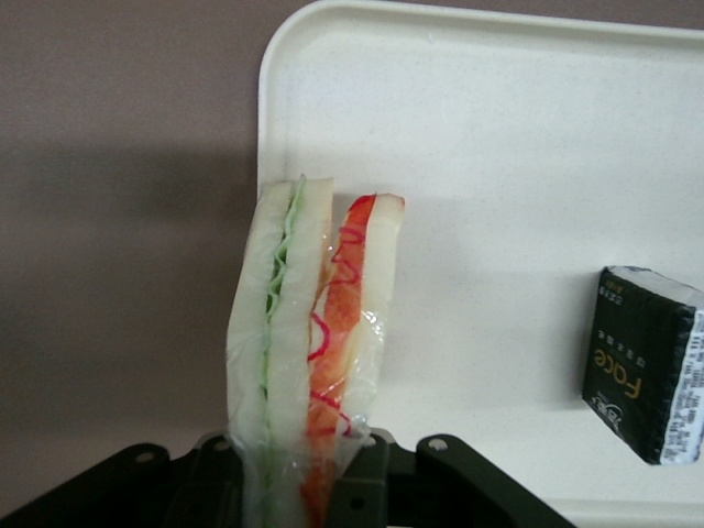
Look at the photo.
est. distance the tray at pixel column 495, row 132 to the sandwich at pixel column 315, row 342 = 138mm
distance from the dark packet at pixel column 645, row 363 to the spot at column 243, row 81 = 209mm
viewer distance to the tray at pixel column 495, row 132 = 193mm
depth to the dark packet at pixel column 645, row 363 = 177mm
